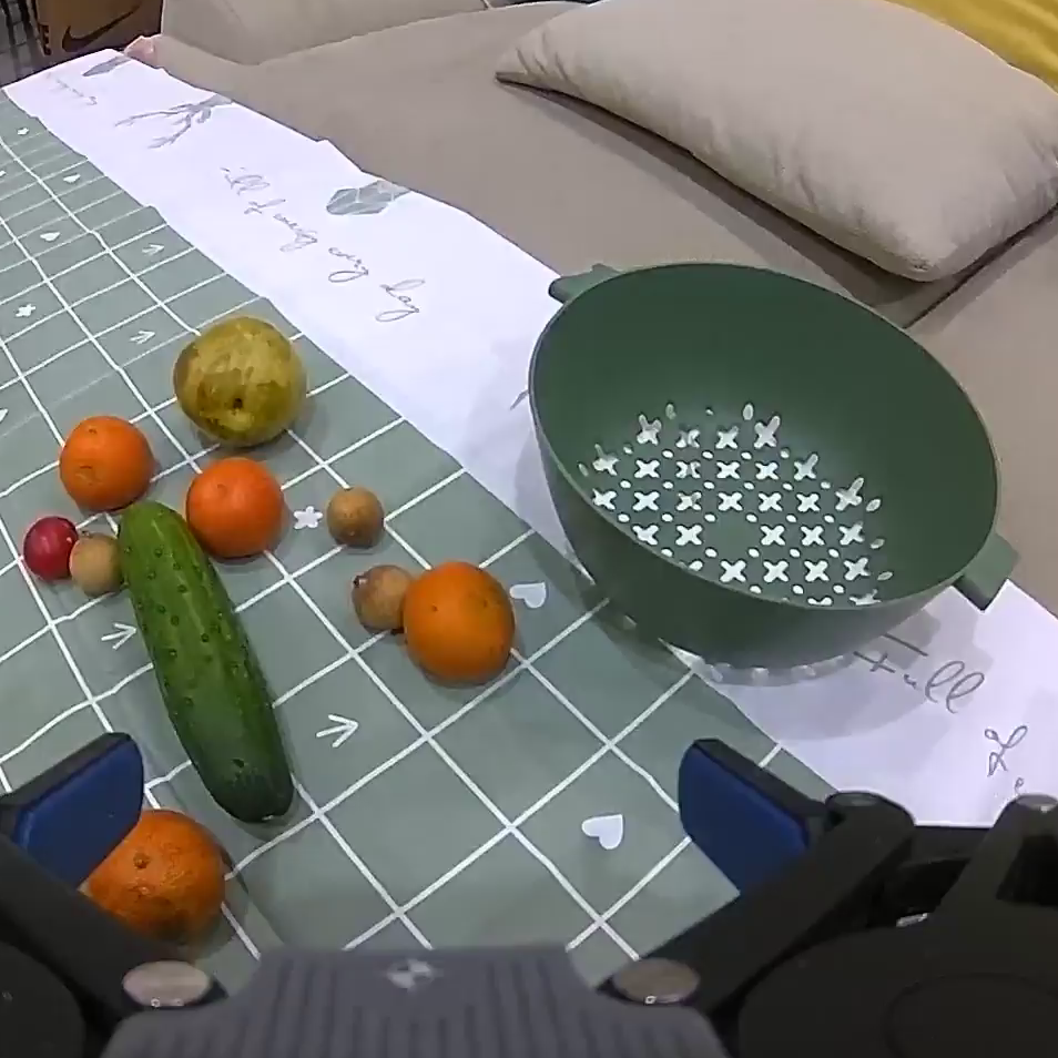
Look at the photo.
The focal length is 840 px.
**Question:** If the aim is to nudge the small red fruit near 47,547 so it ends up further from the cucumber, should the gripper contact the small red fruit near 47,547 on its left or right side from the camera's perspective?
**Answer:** right

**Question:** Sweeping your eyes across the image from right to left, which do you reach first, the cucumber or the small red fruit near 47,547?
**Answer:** the cucumber

